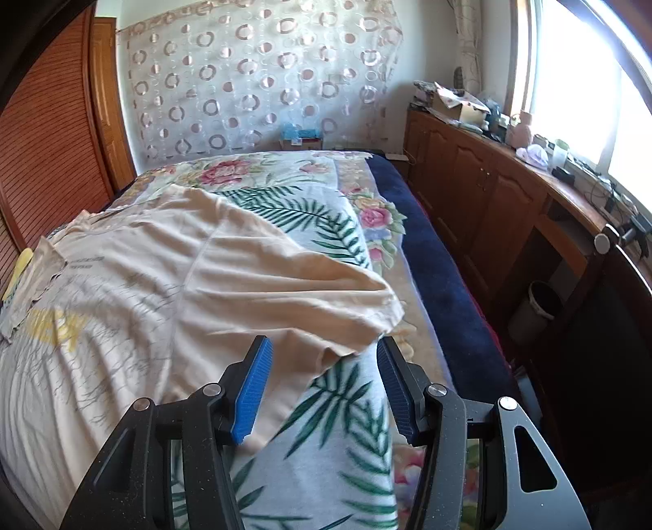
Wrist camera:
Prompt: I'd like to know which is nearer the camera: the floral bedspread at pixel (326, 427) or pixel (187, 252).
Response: floral bedspread at pixel (326, 427)

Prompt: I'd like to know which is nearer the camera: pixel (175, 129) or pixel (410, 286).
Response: pixel (410, 286)

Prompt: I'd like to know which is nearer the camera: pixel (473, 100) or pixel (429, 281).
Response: pixel (429, 281)

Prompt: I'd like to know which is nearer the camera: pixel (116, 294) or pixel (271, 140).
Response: pixel (116, 294)

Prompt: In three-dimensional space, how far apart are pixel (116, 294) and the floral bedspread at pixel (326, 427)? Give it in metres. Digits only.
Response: 0.233

